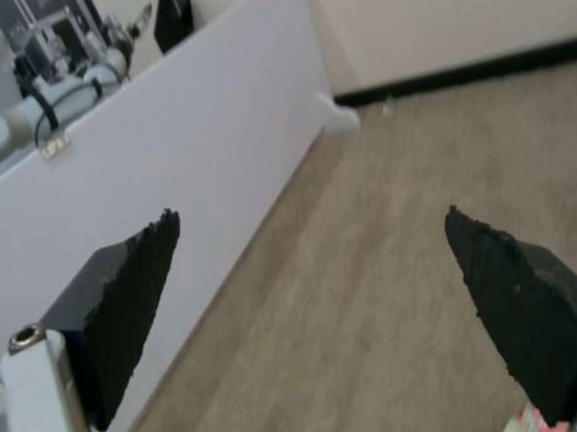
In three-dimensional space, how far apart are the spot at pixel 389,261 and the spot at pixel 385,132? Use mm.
approx 436 millimeters
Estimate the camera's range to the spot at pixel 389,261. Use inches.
Looks like 25.8 inches.
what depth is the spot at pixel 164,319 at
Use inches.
That's 26.8 inches.
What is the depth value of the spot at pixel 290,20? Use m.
It's 1.017 meters away.
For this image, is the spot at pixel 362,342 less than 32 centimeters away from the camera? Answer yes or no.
No
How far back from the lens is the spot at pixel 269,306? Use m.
I'd estimate 0.710 meters.
